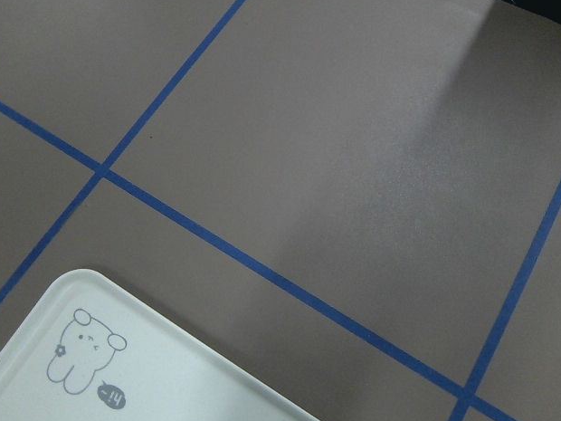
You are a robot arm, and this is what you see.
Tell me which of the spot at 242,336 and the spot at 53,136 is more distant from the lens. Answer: The spot at 53,136.
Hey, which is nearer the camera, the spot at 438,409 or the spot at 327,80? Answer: The spot at 438,409.
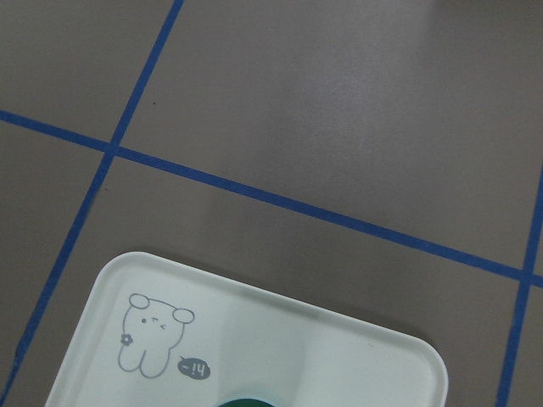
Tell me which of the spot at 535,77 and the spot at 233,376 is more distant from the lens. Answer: The spot at 535,77.
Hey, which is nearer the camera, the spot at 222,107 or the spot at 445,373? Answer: The spot at 445,373.
